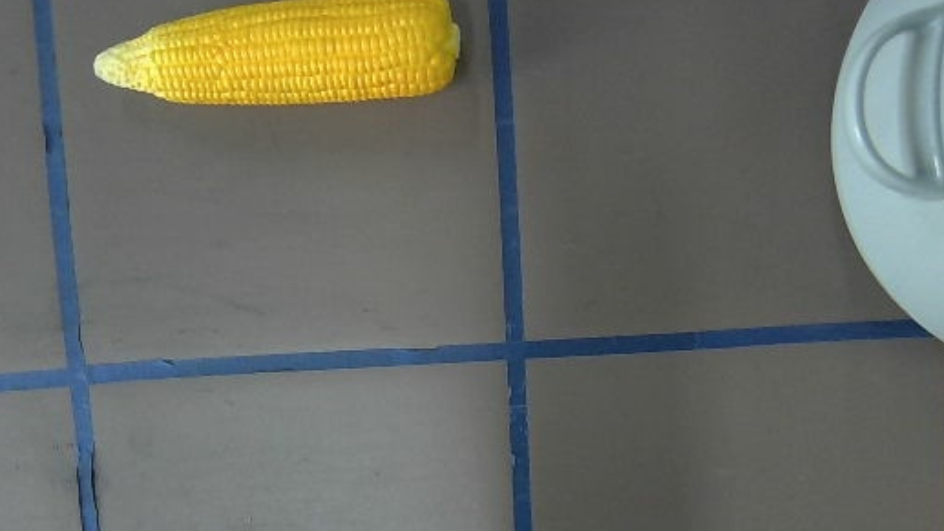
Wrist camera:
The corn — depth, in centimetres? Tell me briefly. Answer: 40.5 cm, roughly.
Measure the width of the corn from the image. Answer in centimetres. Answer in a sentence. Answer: That'd be about 4.8 cm.
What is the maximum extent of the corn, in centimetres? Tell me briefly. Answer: About 18.9 cm, I think.
